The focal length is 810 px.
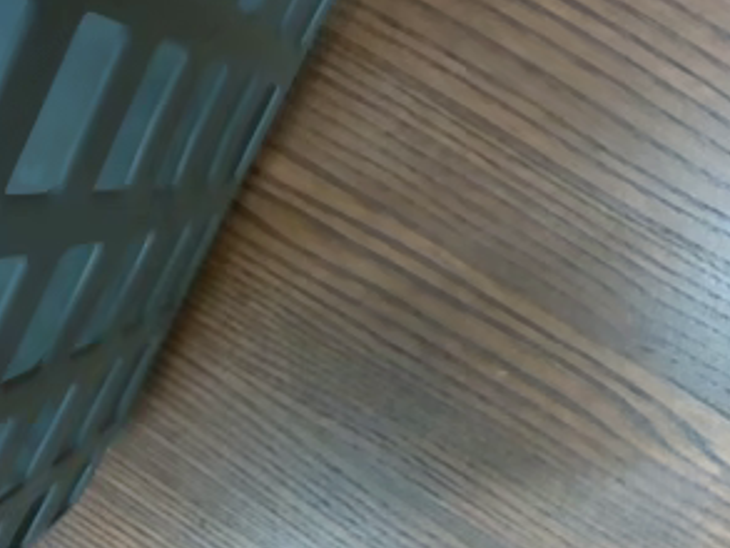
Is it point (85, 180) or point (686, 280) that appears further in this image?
point (686, 280)

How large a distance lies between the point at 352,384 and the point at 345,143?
0.248 ft

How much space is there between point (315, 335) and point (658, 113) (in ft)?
0.410

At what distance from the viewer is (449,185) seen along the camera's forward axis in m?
0.247

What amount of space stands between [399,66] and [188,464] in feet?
0.480

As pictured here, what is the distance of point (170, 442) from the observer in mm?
276

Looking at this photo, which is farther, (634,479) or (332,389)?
(332,389)

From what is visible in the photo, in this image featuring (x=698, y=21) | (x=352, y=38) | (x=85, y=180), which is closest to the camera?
(x=85, y=180)

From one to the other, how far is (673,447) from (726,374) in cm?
2.7

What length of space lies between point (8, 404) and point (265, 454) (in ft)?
0.415

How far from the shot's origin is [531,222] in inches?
9.53

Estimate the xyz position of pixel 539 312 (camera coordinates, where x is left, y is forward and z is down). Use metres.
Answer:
(-0.054, 0.244, 0.012)

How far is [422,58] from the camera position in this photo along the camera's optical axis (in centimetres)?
24.6

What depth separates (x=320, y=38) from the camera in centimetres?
25.4

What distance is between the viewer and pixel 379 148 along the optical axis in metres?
0.251

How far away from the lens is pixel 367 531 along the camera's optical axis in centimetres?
26.2

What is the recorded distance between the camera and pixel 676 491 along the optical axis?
0.238 meters

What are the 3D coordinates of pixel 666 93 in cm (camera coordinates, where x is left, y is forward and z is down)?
(-8.8, 23.0, -5.3)

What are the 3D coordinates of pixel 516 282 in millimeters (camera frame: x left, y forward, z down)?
(-47, 245, 3)

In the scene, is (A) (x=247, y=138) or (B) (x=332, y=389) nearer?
(A) (x=247, y=138)

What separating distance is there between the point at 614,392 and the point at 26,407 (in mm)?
161

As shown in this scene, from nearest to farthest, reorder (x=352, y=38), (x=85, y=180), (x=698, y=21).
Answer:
(x=85, y=180) → (x=698, y=21) → (x=352, y=38)

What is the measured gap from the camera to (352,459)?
261 mm
